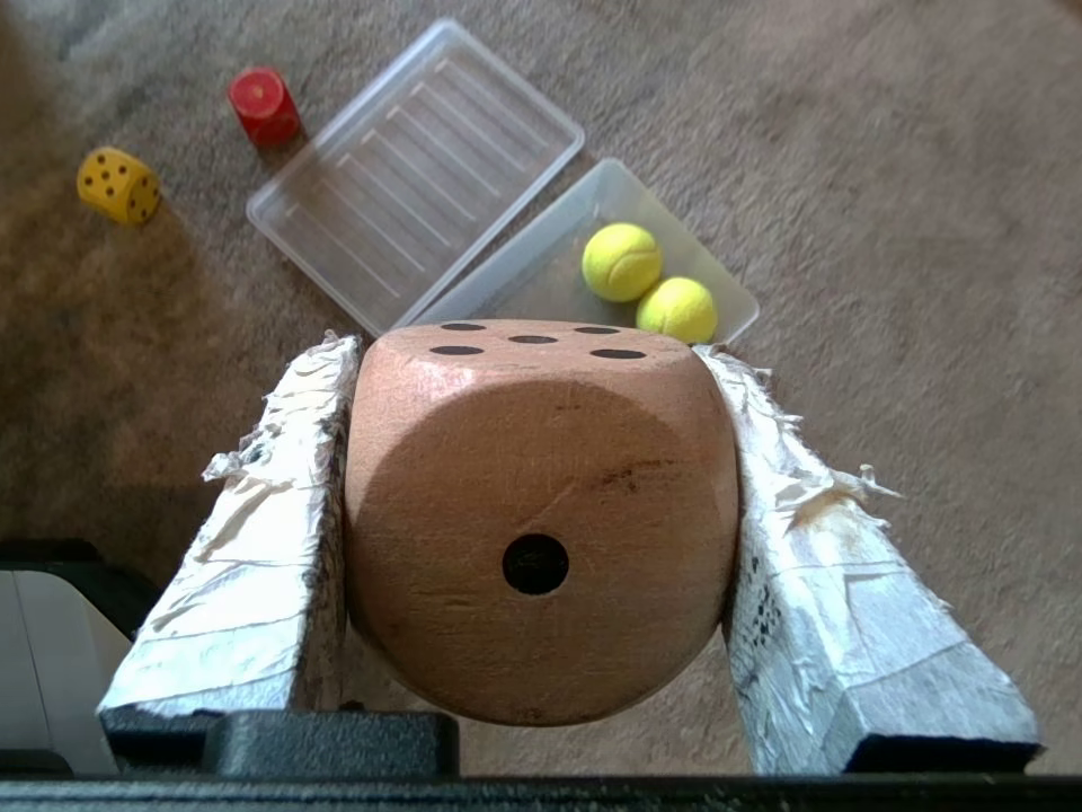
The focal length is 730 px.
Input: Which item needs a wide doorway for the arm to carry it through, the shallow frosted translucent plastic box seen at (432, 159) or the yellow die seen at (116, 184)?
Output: the shallow frosted translucent plastic box
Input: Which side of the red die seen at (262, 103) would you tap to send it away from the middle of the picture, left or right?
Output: right
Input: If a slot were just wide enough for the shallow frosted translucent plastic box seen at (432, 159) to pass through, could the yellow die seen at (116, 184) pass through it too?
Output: yes
